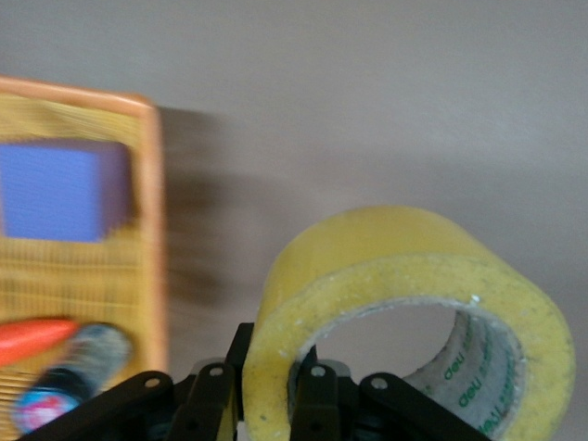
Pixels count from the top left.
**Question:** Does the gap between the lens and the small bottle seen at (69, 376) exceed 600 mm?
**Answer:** No.

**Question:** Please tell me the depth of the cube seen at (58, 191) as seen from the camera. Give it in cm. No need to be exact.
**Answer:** About 23 cm from the camera.

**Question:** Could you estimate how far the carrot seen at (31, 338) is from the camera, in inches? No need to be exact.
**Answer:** Approximately 12 in.

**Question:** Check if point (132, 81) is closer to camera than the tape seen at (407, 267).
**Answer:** No.

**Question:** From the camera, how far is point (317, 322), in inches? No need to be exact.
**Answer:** Roughly 4 in.

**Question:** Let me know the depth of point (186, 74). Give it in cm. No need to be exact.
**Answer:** Roughly 28 cm.

